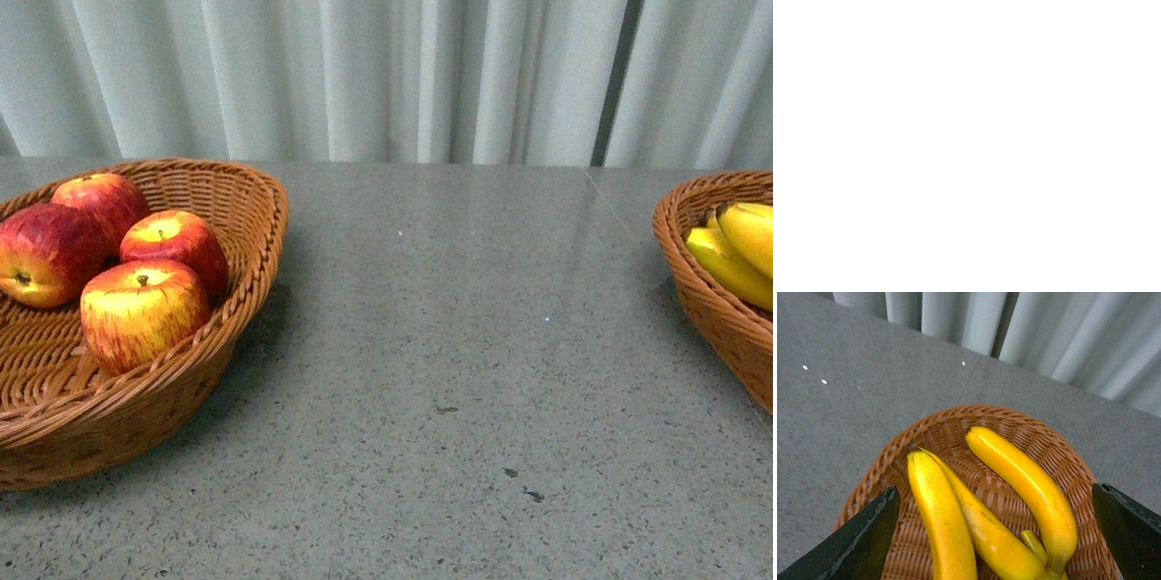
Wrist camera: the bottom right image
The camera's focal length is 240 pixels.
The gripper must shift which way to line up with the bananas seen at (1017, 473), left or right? right
